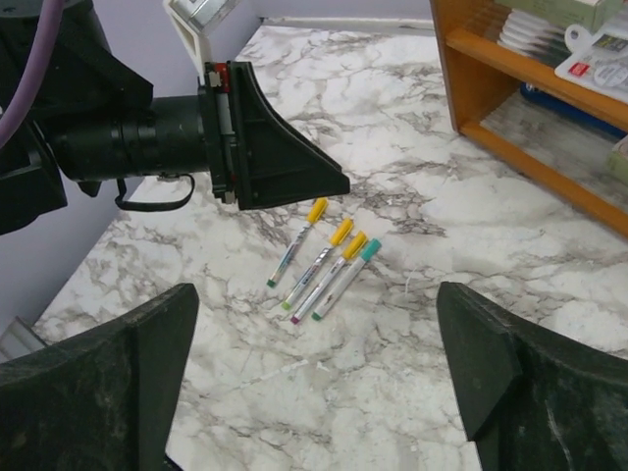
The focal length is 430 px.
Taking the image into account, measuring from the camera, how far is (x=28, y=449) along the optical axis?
0.227 ft

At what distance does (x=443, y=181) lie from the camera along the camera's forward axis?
1.751 feet

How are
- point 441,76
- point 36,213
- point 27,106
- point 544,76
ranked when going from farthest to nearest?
point 441,76 > point 544,76 > point 36,213 > point 27,106

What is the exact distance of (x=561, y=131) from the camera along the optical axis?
1.633ft

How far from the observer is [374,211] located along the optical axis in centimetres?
55.3

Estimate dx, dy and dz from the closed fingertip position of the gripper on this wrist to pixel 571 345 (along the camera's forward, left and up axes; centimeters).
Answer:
(-6.3, -5.3, -0.4)

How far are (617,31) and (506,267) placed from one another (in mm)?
240

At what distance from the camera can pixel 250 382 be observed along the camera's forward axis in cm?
50.7

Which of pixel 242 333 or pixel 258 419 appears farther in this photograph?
pixel 242 333

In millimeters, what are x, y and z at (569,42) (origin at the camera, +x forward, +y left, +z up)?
(359, -225, 169)

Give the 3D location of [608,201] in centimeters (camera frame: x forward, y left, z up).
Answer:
(43.9, -31.9, 3.6)

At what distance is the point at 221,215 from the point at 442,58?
1.259 ft

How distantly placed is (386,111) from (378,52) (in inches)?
5.48

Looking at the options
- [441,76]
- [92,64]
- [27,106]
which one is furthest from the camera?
[441,76]

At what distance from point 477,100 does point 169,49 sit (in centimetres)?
57.2

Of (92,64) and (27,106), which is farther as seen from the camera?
(92,64)

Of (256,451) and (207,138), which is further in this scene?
(256,451)

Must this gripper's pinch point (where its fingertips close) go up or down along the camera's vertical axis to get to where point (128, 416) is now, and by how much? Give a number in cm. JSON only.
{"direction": "down", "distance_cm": 2.3}

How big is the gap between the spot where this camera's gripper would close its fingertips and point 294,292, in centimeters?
39.0

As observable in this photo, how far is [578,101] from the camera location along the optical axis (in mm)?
335

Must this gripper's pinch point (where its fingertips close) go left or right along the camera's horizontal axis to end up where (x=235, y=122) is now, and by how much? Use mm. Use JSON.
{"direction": "left", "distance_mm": 54}

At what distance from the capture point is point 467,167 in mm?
529

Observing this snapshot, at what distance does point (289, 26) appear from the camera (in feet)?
2.775

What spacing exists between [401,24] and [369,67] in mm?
107

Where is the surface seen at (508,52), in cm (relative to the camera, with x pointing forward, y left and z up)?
(38.7, -18.3, 17.1)

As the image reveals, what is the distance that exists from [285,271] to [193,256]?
0.525 feet

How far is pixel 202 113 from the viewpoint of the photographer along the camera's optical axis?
28.6 centimetres
